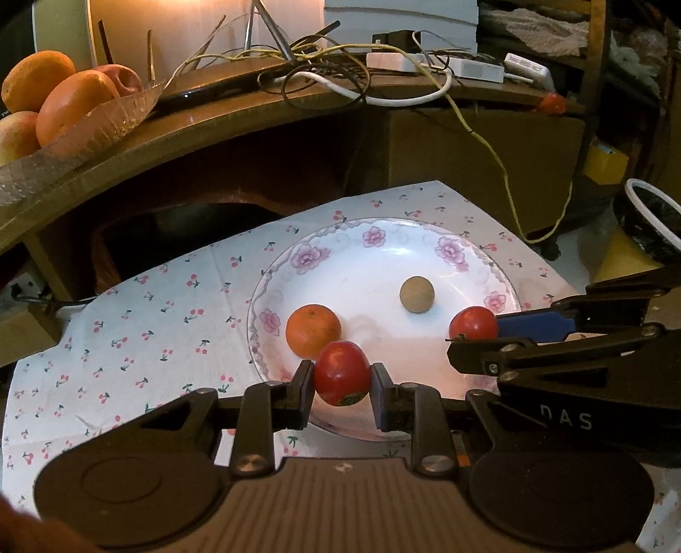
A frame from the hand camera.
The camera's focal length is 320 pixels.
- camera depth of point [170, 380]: 0.21 m.
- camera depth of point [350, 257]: 0.26 m.
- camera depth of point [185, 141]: 0.22 m.
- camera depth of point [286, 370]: 0.19 m.
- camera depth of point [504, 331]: 0.17 m.
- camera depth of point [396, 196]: 0.35 m.
